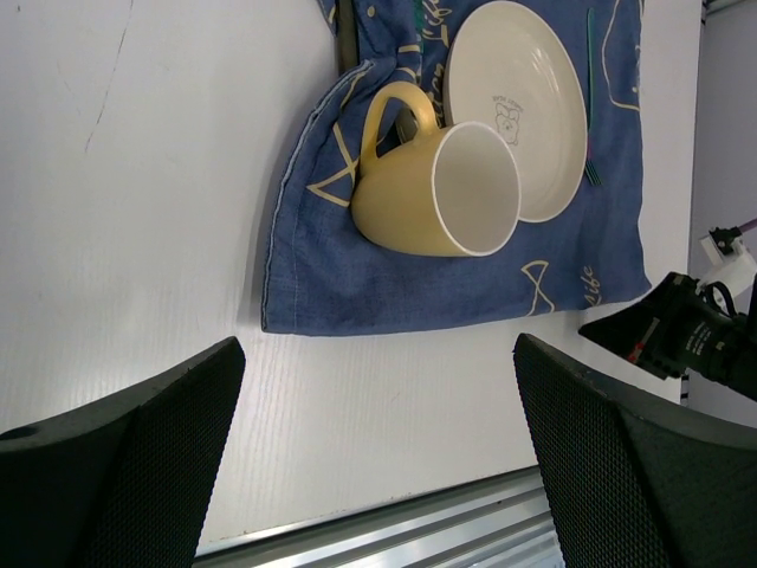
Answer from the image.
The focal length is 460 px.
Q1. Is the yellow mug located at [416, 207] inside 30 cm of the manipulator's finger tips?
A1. yes

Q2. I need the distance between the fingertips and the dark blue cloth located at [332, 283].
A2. That's about 17.9 cm.

